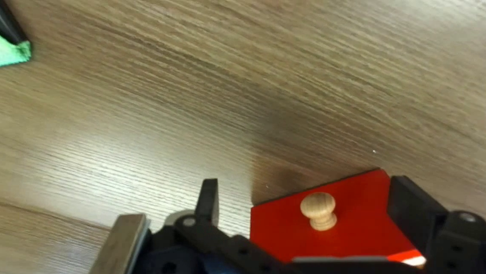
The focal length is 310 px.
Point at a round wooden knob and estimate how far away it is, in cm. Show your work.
Pixel: (319, 202)
Edge pixels: (316, 192), (319, 230)
Span in pixels = √((319 − 316)² + (230 − 192)²) = 38 px
Actual span ≈ 2.6 cm
Depth = focal length × actual span / span in pixels = 310 × 2.6 / 38 = 21.2 cm
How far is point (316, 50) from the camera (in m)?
0.212
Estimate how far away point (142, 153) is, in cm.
25.5
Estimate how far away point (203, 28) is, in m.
0.206
